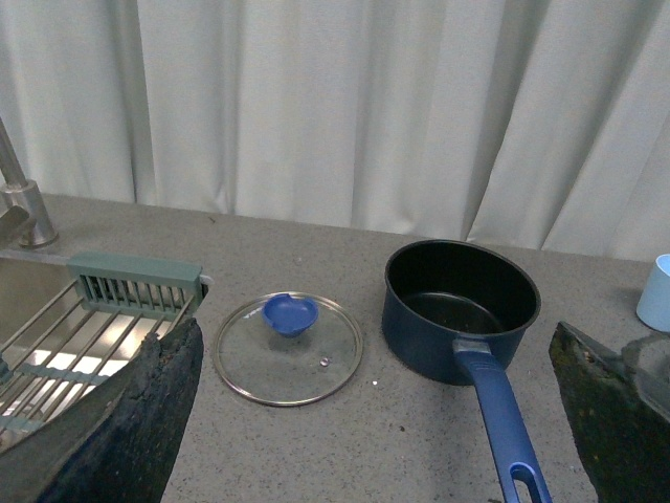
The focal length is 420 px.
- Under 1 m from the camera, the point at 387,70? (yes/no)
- Yes.
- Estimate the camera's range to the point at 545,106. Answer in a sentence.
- The point at 545,106 is at a depth of 0.557 m.
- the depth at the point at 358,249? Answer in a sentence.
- Looking through the camera, the point at 358,249 is about 0.660 m away.
